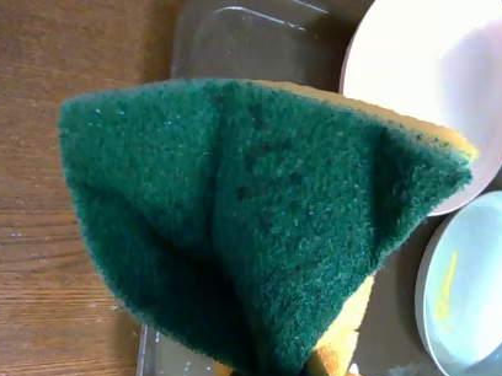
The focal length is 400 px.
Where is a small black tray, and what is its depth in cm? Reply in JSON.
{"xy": [245, 38], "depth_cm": 27.5}
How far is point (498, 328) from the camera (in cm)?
40.8
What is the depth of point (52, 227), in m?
0.233
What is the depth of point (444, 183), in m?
0.072
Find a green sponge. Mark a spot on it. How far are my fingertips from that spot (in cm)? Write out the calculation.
Where the fingertips would meet: at (279, 363), depth ≈ 9.5 cm
Green sponge: at (252, 189), depth ≈ 7.6 cm
Forward = object depth - fingertip depth = 7.6 - 9.5 = -1.9 cm
Right of the fingertips ≈ -0.5 cm
Down from the fingertips ≈ -4.0 cm
Distance = √(forward² + right² + down²) = √((-1.9)² + (-0.5)² + (-4.0)²) = 4.5 cm
